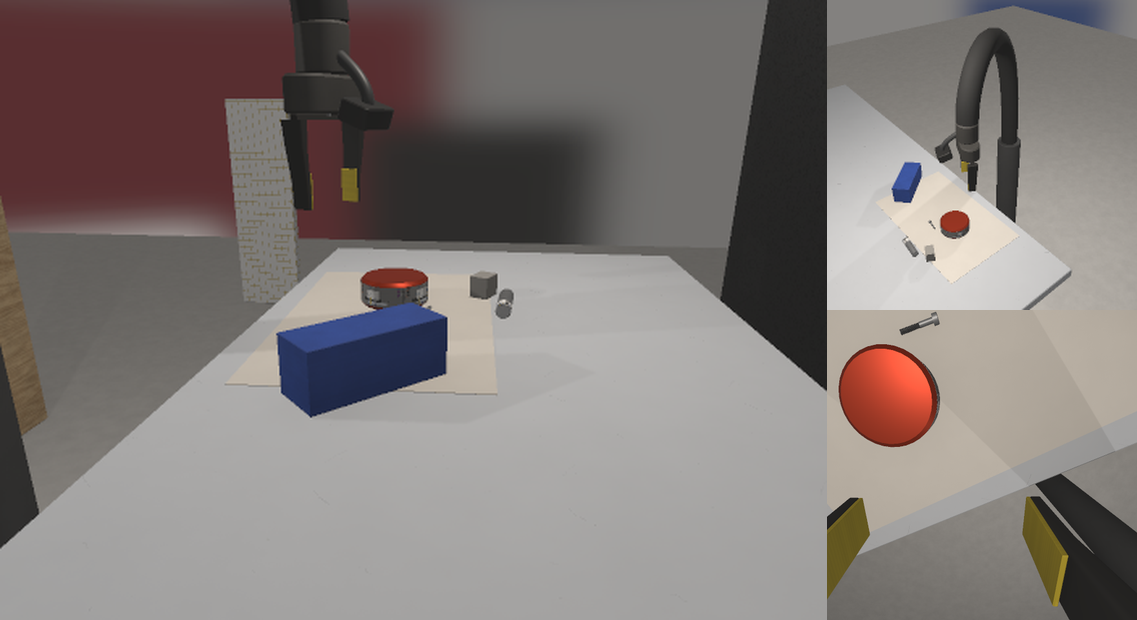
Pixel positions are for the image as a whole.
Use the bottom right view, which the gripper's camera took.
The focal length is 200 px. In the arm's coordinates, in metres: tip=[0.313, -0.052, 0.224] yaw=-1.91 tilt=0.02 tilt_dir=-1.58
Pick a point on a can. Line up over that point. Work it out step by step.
Can: at (888, 395)
Where the gripper would land: (953, 451)
Gap right in the picture ≈ -0.052 m
Gap up in the picture ≈ 0.059 m
Picture right, in the arm's axes = (cos(yaw), sin(yaw)) = (cos(-1.91), sin(-1.91)) = (-0.333, -0.943)
Picture up, in the arm's axes = (-sin(yaw), cos(yaw)) = (0.943, -0.333)
Move = gap right * picture right + gap up * picture up = -0.052 * (-0.333, -0.943) + 0.059 * (0.943, -0.333) = (0.073, 0.029) m
New position = tip + move = (0.313, -0.052) + (0.073, 0.029) = (0.386, -0.023) m
Distance to move = sqrt(0.073^2 + 0.029^2) = 0.079 m
Lined up already (within 0.02 m)? 0.079 >= 0.02, so no
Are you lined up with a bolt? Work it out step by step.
Bolt: at (921, 324)
Where the gripper would land: (953, 451)
Gap right in the picture ≈ -0.025 m
Gap up in the picture ≈ 0.118 m
Picture right, in the arm's axes = (cos(yaw), sin(yaw)) = (cos(-1.91), sin(-1.91)) = (-0.333, -0.943)
Picture up, in the arm's axes = (-sin(yaw), cos(yaw)) = (0.943, -0.333)
Move = gap right * picture right + gap up * picture up = -0.025 * (-0.333, -0.943) + 0.118 * (0.943, -0.333) = (0.120, -0.016) m
New position = tip + move = (0.313, -0.052) + (0.120, -0.016) = (0.433, -0.068) m
Distance to move = sqrt(0.120^2 + (-0.016)^2) = 0.121 m
Lined up (within 0.02 m)? 0.121 >= 0.02, so no
